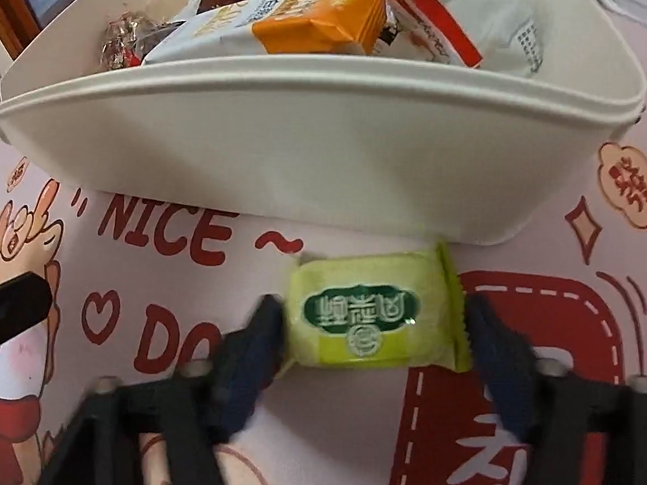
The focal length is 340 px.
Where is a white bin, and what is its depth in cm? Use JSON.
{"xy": [394, 147], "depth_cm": 8.2}
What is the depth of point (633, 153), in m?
0.158
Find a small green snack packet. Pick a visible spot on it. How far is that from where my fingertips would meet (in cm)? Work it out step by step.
Where the fingertips would meet: pixel (375, 304), depth ≈ 12.9 cm
Small green snack packet: pixel (378, 311), depth ≈ 10.7 cm
Forward = object depth - fingertip depth = 10.7 - 12.9 = -2.2 cm
Right of the fingertips ≈ 0.1 cm
Down from the fingertips ≈ -0.4 cm
Distance = √(forward² + right² + down²) = √((-2.2)² + 0.1² + (-0.4)²) = 2.2 cm
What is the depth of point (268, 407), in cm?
10.7
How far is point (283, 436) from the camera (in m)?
0.101
